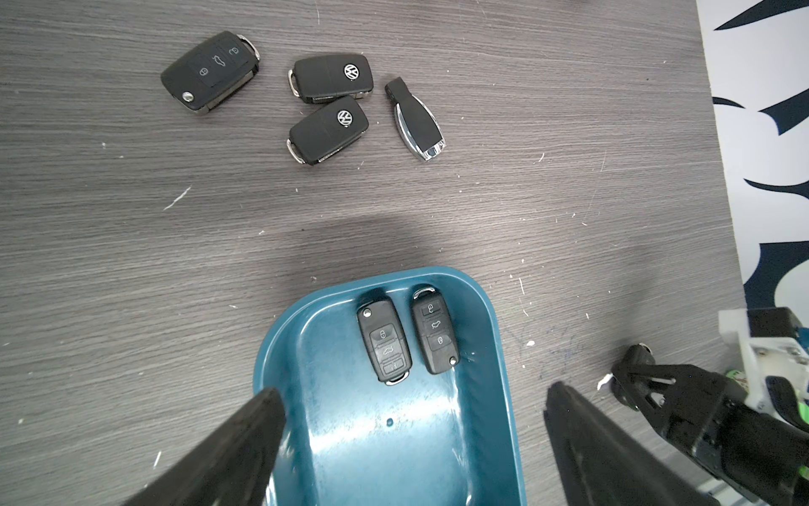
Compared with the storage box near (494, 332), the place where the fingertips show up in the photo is lower.
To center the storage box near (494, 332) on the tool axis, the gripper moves 62 millimeters to the right and 60 millimeters down.
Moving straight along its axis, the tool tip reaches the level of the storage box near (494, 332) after 96 millimeters.
